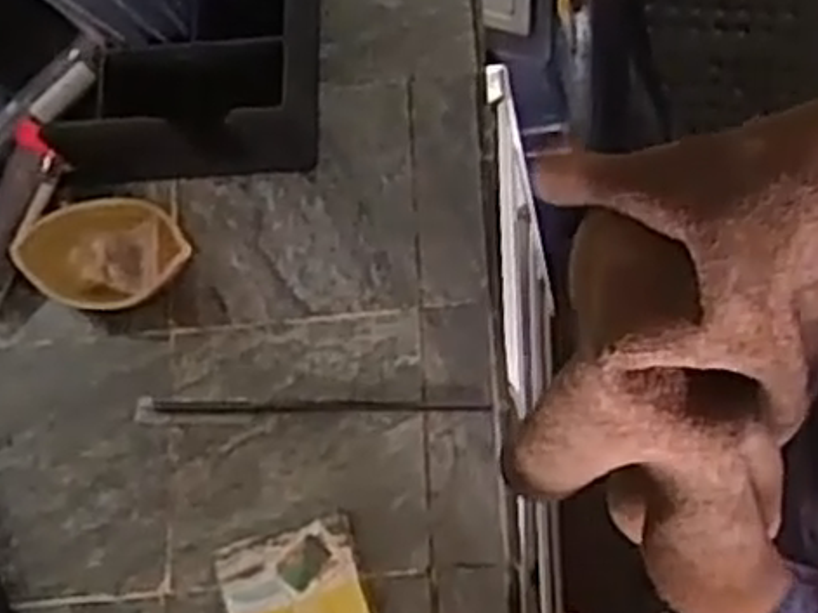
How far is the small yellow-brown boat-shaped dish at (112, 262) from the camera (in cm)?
68.9
